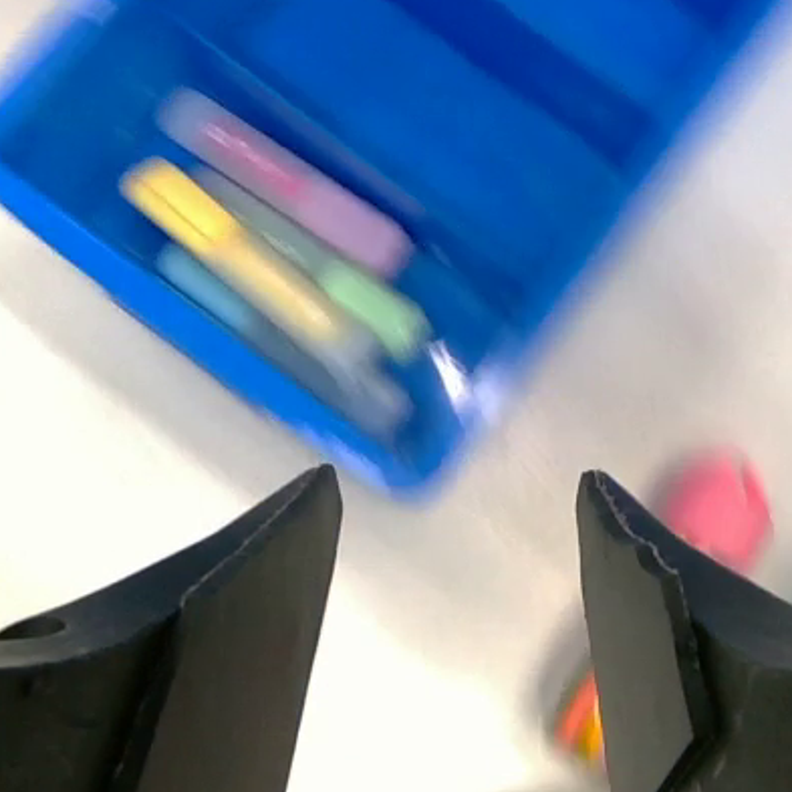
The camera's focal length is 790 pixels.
Input: Hey, the gripper's getting a bit close to the pink highlighter at [204, 127] — which way should it scoot sideways to back off?
Output: right
Input: If the yellow highlighter at [160, 188] stays put, does the gripper need to shift left to align with it?
Output: yes
